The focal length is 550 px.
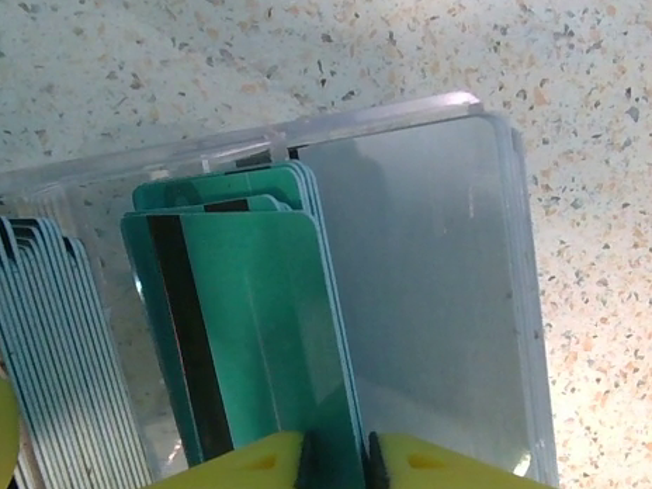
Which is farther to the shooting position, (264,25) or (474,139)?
(264,25)

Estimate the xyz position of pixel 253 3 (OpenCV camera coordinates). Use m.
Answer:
(-0.018, -0.061, 0.140)

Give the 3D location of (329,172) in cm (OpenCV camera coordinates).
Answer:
(0.1, -1.2, 8.9)

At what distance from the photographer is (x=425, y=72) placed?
0.510ft

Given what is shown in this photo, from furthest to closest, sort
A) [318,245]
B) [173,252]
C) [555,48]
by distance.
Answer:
[555,48] → [173,252] → [318,245]

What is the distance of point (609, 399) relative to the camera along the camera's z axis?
0.627 ft

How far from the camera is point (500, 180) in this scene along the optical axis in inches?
3.34

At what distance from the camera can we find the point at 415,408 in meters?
0.095

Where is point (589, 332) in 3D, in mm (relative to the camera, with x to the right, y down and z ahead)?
(90, 30, 185)

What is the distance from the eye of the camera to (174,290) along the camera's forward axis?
0.335 feet

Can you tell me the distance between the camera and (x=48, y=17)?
0.128 meters

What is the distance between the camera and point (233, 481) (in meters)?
0.071

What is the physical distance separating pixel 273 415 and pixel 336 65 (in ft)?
0.313

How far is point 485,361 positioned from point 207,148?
87mm

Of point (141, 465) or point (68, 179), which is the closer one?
point (141, 465)

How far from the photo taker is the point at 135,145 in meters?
0.136

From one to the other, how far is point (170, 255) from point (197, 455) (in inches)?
1.67

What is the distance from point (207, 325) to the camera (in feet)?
0.322

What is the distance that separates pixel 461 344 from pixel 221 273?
42 millimetres

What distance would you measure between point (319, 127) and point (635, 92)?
108mm

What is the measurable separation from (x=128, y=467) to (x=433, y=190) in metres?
0.067

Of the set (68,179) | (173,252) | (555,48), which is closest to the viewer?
(173,252)

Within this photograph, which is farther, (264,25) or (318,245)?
(264,25)
